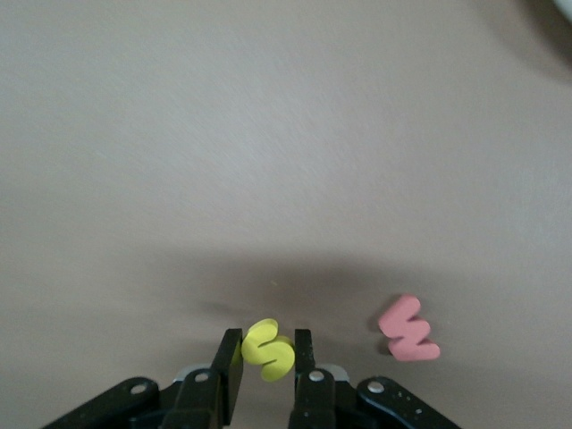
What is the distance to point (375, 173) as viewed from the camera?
18.5 cm

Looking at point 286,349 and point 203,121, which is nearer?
point 286,349

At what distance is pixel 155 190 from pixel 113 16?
0.093 m

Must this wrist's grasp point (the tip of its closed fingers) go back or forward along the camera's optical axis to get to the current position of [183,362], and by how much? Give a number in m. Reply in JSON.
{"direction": "forward", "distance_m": 0.023}

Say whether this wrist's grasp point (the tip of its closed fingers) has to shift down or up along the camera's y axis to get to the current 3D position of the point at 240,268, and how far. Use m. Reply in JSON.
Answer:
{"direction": "up", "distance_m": 0.035}

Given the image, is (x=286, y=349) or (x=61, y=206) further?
(x=61, y=206)

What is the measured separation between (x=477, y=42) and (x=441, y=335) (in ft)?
0.522

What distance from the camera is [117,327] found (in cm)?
18.6

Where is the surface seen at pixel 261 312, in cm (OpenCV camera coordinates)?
(-1.5, 5.1, 18.7)

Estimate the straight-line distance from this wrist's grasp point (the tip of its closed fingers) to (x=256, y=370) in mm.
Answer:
33

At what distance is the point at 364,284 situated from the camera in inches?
7.36

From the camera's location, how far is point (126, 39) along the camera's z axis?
0.589 feet

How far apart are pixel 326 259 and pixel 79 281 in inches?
5.24

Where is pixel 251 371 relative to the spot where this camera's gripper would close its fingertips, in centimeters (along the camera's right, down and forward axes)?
(-1.0, 2.2, 2.5)

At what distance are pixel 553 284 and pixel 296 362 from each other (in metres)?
0.155

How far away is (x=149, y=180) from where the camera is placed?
183 millimetres

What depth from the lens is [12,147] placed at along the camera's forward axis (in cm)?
18.1

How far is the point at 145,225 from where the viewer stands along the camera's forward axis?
0.603 feet

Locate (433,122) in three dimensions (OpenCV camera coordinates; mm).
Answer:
(77, -51, 184)

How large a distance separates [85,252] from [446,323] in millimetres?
199

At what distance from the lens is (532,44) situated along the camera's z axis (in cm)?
18.3

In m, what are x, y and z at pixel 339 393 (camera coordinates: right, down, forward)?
(0.017, 0.059, 0.115)

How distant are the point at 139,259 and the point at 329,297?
10.4 cm

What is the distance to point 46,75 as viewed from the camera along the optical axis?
18.0 centimetres
